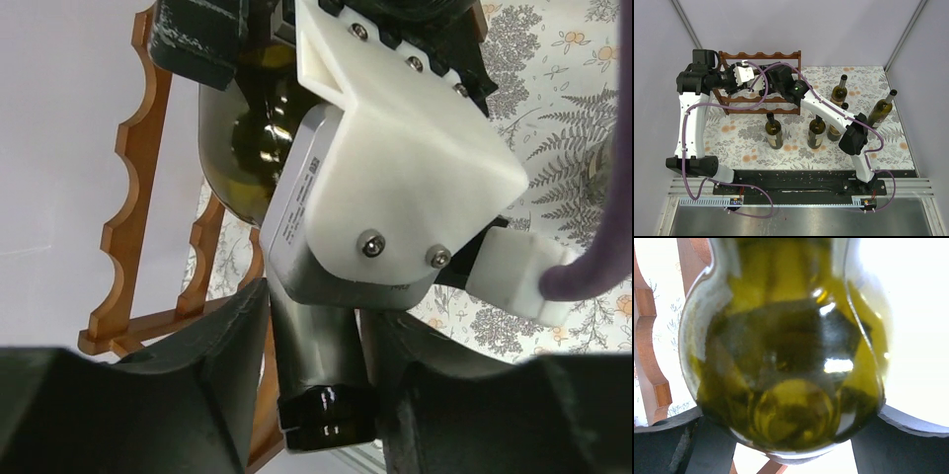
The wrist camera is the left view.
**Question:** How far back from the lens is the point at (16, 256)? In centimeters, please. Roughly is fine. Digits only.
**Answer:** 45

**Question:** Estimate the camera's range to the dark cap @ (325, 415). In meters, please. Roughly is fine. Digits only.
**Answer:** 0.10

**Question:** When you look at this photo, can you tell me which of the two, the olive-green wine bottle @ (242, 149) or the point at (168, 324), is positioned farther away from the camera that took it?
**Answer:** point at (168, 324)

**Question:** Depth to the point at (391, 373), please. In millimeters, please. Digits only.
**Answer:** 93

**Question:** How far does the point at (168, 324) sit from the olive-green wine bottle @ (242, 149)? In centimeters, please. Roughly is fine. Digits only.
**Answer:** 38

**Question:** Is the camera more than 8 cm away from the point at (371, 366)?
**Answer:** yes

